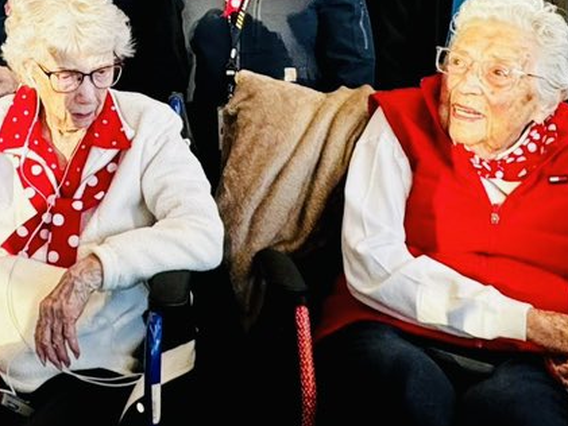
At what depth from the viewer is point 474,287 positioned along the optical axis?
200 cm

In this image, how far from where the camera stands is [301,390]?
189 cm

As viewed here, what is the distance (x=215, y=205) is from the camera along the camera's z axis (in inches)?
80.6

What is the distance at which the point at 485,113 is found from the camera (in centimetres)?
207

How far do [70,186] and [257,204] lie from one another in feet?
1.43

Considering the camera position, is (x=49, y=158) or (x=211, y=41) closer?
(x=49, y=158)

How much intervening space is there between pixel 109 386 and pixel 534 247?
87cm

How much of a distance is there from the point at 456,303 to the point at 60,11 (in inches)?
38.0

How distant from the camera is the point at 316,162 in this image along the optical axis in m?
2.25

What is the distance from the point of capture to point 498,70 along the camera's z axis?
2069 mm

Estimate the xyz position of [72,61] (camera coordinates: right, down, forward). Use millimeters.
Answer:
(-426, -305, 1996)

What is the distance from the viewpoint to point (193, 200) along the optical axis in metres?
2.01

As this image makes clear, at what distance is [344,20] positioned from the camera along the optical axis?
106 inches

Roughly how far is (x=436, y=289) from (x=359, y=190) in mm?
260

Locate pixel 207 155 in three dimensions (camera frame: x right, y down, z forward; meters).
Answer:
(-0.20, -0.15, 2.62)

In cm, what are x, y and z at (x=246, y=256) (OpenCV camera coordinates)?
(-9, 10, 226)

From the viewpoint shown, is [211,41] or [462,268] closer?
[462,268]

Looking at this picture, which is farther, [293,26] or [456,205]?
[293,26]

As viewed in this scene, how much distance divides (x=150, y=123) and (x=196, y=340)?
0.45 metres

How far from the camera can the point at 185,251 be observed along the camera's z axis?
1.92m

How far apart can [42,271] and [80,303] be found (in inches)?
6.3
